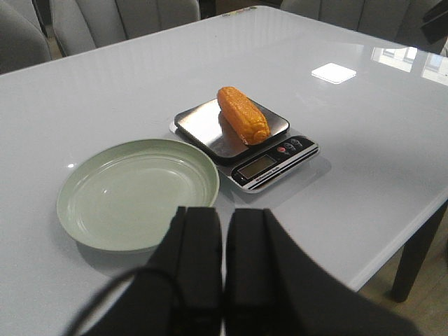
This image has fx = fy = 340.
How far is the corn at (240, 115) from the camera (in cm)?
48.7
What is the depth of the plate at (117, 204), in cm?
43.1
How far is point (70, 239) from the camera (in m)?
0.407
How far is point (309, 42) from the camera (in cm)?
88.1
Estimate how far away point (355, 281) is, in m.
0.356
